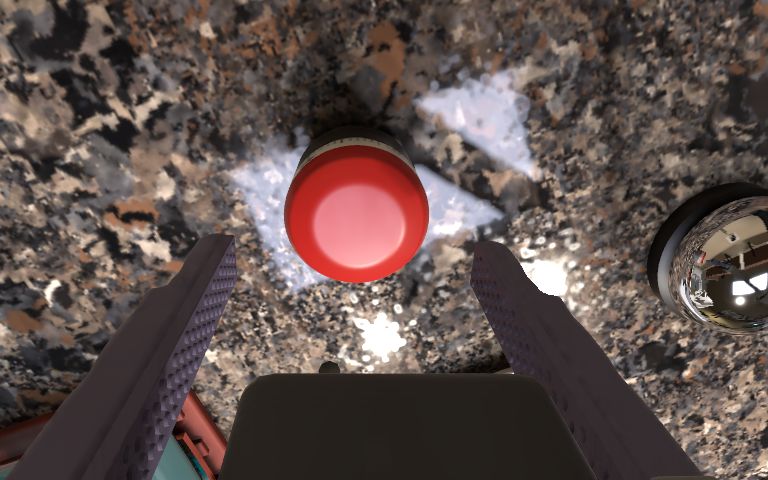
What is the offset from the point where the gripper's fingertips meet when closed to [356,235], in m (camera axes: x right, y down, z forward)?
(-0.002, -0.009, 0.032)

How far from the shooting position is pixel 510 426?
0.044m

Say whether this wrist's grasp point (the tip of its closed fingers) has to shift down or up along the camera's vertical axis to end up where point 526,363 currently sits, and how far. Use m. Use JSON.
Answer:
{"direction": "down", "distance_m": 0.024}

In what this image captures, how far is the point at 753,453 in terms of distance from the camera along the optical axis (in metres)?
0.358

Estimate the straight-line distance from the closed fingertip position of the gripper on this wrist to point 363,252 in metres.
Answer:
0.036

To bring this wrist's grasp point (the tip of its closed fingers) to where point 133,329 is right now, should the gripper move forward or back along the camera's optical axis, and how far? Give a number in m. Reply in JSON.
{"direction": "back", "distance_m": 0.061}

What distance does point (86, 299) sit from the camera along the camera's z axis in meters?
0.272

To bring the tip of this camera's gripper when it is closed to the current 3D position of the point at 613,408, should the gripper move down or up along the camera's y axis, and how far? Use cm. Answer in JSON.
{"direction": "down", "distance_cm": 2.5}

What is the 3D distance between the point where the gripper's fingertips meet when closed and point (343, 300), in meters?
0.119

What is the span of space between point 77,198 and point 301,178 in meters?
0.134

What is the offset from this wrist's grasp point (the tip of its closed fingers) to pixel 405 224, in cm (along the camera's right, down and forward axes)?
(1.8, -1.3, 3.2)

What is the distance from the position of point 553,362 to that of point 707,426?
32.1 cm

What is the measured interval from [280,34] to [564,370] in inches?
7.59

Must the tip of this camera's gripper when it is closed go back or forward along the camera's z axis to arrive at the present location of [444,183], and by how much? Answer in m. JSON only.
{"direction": "forward", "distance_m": 0.091}

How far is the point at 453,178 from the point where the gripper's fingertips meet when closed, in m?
0.109

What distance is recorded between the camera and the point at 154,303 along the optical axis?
0.388 feet

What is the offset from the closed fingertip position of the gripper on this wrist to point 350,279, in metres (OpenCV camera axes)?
(-0.005, 0.010, 0.044)

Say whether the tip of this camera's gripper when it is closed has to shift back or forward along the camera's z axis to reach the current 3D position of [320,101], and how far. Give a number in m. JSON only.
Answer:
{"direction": "forward", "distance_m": 0.070}

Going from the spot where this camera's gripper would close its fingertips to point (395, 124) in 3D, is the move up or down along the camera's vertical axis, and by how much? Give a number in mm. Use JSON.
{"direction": "up", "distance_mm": 65}

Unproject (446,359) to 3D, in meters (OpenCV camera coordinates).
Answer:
(0.039, 0.075, 0.305)
